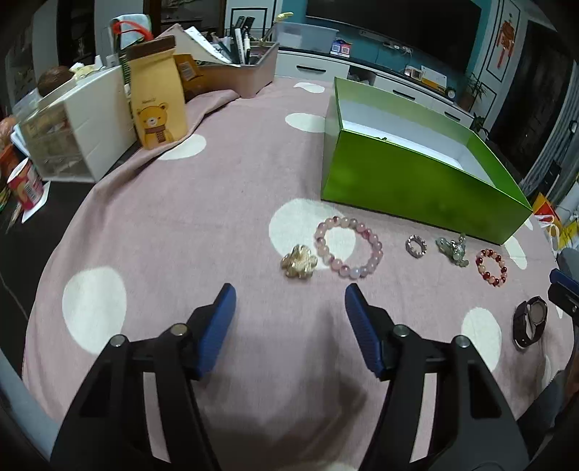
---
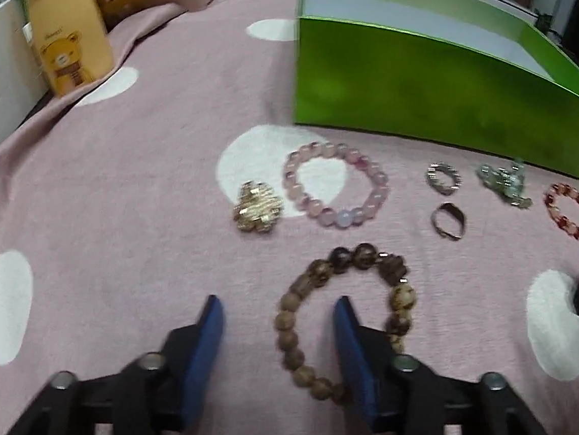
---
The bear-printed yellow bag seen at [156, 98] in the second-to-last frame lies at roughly 7.3 inches from the camera.
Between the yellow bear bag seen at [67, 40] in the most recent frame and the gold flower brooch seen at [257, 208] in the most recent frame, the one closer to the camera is the gold flower brooch.
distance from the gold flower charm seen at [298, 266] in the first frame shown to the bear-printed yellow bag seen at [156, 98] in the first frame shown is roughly 9.3 inches
